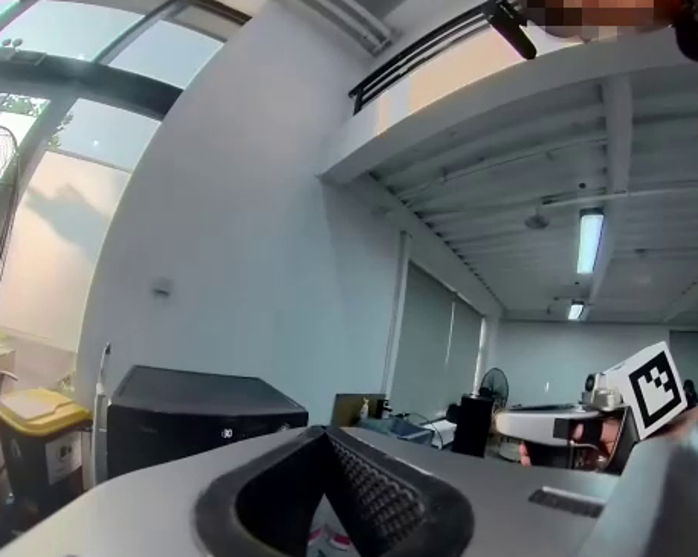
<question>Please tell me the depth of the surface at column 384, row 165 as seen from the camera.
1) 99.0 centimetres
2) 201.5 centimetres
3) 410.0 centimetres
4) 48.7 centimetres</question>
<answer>2</answer>
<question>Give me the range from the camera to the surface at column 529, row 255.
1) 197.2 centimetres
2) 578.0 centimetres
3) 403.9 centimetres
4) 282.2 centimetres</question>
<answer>4</answer>
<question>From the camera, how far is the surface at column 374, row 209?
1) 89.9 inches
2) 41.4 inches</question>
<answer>1</answer>
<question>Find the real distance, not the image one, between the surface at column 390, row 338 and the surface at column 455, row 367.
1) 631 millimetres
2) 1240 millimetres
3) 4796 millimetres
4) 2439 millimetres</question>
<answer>4</answer>
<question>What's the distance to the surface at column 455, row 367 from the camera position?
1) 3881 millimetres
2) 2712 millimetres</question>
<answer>1</answer>
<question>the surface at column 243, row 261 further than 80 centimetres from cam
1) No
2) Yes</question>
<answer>2</answer>
